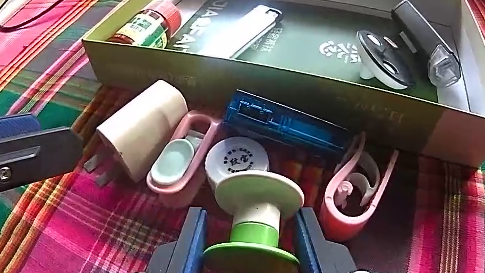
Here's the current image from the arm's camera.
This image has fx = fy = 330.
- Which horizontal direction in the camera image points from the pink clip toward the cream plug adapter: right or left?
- Left.
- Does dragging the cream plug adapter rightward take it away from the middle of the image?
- No.
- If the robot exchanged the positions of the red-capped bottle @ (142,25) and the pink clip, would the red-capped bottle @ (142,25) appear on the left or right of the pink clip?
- Right.
